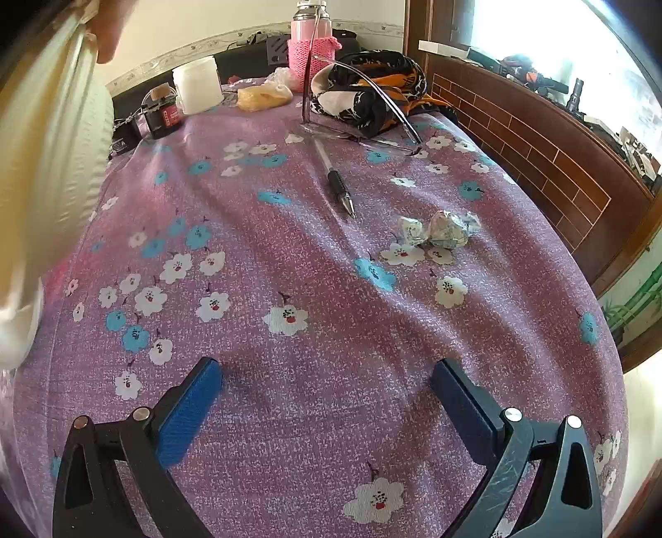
The estimated distance from the pen located at <336, 178> to the white jar located at <197, 85> is 38.1 cm.
The white jar located at <197, 85> appears at a camera distance of 30.2 cm.
As the crow flies, the spot at pixel <285, 153> to the spot at pixel <434, 284> is 17.9 cm.
Seen from the camera, the spot at pixel <285, 153> lies further off than the spot at pixel <434, 284> by about 8.2 cm.
